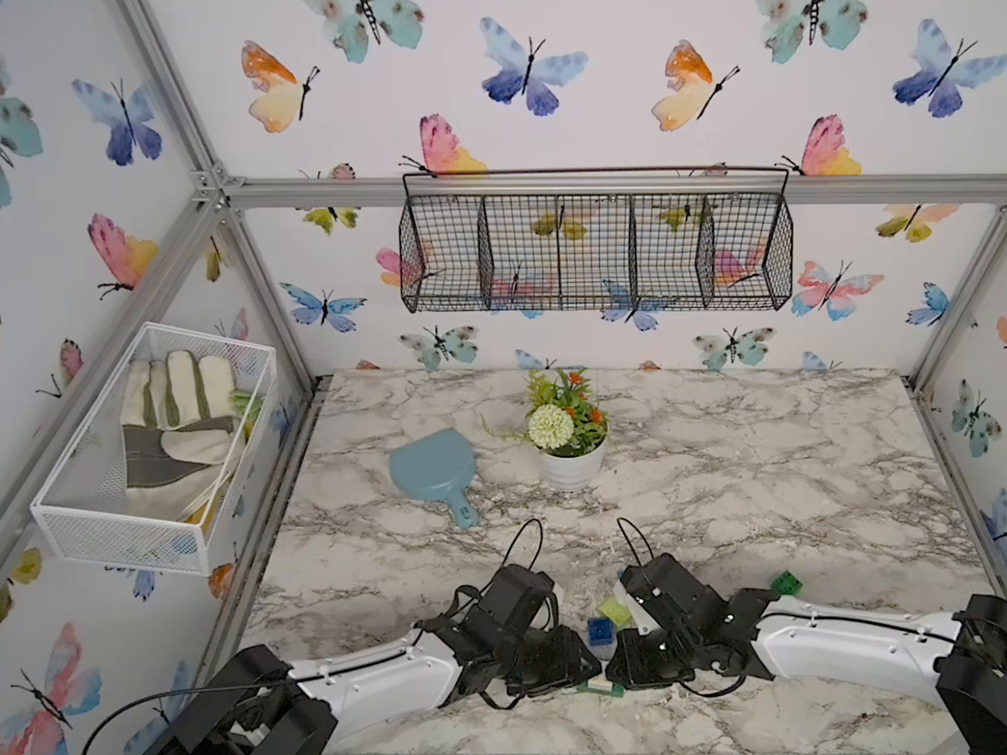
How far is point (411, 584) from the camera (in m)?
0.972
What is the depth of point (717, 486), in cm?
108.6
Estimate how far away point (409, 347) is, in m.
1.222
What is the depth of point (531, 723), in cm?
84.6
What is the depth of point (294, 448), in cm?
119.2
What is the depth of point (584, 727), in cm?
84.1
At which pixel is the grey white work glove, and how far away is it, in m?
(185, 436), 0.767 m
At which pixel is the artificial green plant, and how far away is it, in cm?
(561, 419), 93.3 cm
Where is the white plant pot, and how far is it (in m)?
(567, 473), 1.034 m
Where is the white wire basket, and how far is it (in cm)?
(194, 410), 79.8 cm
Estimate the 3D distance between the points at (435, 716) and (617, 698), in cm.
24.1
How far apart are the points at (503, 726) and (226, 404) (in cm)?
53.8
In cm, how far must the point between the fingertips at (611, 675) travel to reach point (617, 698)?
4.3
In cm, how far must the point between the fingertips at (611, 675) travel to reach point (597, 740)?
8.3
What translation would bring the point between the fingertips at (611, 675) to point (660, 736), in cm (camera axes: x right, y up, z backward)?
6.3, -7.6, 0.9
